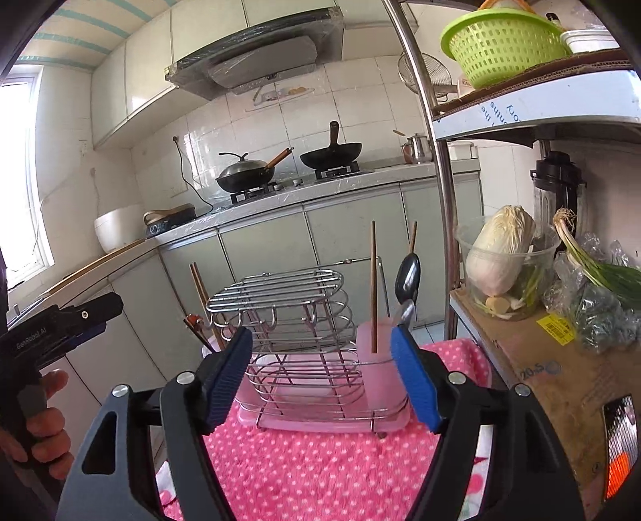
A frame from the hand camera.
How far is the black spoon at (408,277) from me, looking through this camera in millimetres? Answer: 239
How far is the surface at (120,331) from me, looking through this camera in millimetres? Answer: 722
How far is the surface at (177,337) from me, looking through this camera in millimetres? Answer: 1079
